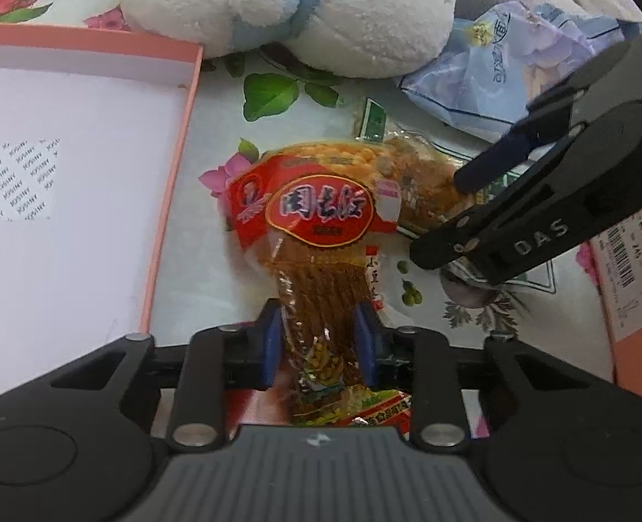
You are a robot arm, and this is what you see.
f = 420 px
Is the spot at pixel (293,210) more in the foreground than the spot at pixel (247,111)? Yep.
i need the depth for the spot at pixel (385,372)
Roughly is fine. Around 4 in.
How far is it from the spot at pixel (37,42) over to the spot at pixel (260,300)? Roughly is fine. Approximately 8 in.
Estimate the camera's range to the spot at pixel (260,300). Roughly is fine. Maybe 7 in.
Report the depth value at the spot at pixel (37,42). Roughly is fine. Maybe 7 in.
